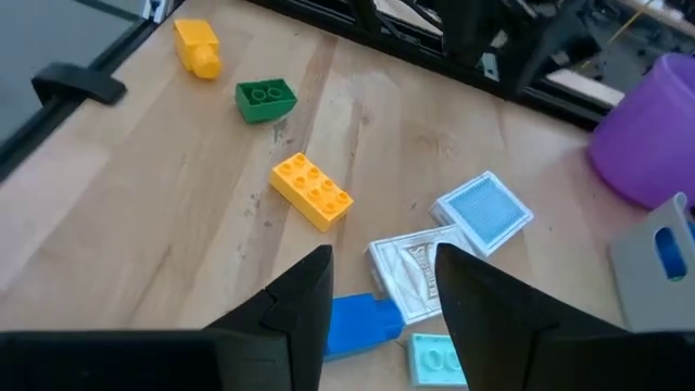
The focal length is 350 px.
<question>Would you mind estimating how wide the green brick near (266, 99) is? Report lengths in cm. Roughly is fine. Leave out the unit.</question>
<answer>5</answer>
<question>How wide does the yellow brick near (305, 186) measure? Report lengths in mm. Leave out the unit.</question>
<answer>34</answer>
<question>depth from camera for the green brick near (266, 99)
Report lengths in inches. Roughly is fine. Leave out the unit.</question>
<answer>13</answer>
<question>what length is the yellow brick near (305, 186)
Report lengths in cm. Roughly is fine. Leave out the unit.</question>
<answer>7</answer>
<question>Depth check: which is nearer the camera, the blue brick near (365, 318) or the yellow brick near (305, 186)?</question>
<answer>blue brick</answer>
